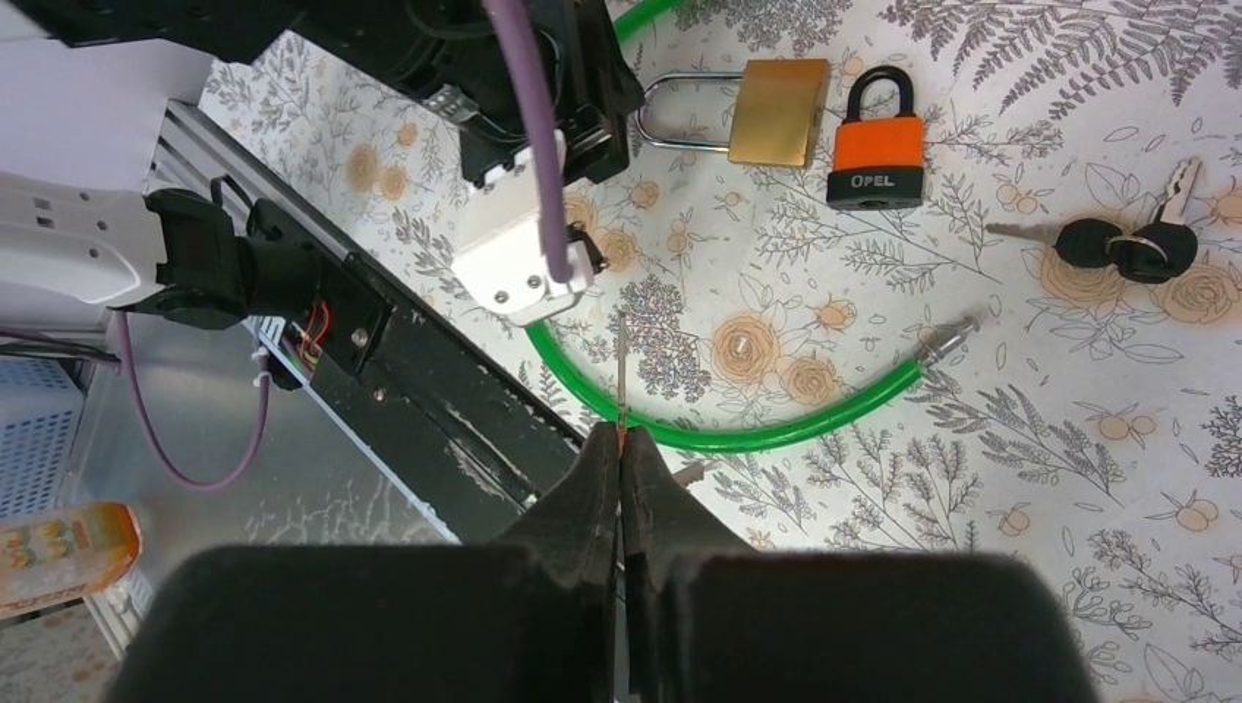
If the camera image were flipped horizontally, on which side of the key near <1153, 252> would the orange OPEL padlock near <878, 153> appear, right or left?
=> Right.
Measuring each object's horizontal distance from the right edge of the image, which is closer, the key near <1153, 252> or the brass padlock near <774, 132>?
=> The key.
